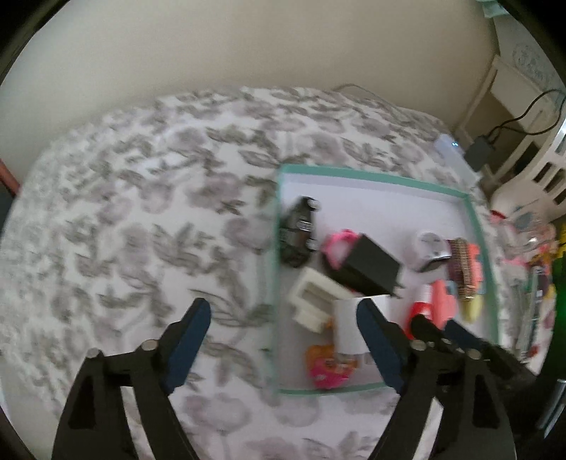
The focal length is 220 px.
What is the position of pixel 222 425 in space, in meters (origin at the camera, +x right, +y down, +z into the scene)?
(-0.058, 0.178, 0.152)

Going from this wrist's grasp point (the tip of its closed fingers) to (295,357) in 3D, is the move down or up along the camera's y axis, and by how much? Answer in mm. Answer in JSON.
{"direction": "down", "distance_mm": 72}

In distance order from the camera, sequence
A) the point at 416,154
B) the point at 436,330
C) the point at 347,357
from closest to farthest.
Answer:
the point at 436,330, the point at 347,357, the point at 416,154

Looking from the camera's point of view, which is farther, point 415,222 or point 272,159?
point 272,159

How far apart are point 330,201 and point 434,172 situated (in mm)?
221

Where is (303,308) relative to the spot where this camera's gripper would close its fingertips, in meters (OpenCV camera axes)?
(0.018, 0.019, 0.045)

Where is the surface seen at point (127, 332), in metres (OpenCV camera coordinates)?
(-0.172, 0.099, 0.183)

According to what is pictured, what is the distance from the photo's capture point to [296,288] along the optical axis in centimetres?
18.4

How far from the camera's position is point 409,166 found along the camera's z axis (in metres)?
0.29

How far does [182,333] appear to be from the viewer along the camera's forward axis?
80 mm

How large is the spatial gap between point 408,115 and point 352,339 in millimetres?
484

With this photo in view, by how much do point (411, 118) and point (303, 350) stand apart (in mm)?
498

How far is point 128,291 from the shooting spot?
20.2 cm

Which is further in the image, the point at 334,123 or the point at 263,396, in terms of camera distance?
the point at 334,123

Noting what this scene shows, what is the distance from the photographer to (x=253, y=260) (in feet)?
0.74

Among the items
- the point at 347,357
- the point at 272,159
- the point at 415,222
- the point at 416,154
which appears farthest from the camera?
the point at 416,154

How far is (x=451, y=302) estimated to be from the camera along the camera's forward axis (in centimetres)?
18.4

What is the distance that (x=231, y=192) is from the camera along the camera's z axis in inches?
10.21

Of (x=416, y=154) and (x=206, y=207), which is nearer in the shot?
(x=206, y=207)

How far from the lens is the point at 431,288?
0.19 metres

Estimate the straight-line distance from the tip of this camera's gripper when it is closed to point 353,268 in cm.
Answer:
6.9

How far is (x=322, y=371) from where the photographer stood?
0.499ft

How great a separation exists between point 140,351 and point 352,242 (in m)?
0.21

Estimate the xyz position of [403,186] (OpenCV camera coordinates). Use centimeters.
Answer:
(16.2, -7.6, 25.2)

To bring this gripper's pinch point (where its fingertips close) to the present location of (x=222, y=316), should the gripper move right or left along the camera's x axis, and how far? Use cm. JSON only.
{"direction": "left", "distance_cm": 5.8}

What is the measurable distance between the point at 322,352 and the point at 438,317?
0.13 metres

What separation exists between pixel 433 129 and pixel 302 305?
19.23 inches
